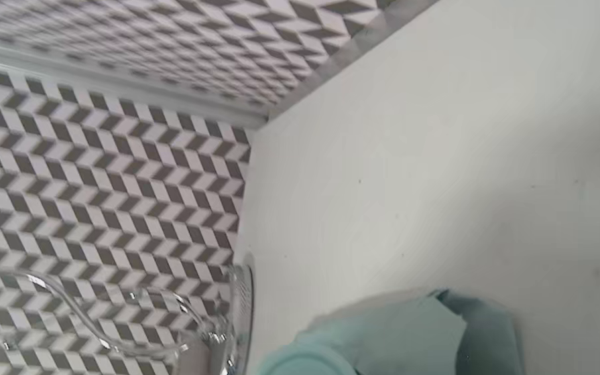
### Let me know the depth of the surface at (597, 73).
~0.131 m.

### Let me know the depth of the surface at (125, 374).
~0.602 m.

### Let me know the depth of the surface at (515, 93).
~0.162 m.

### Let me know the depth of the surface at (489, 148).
~0.168 m.

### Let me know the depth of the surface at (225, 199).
~0.641 m.

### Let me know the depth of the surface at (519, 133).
~0.154 m.

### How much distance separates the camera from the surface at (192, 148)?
~0.625 m.

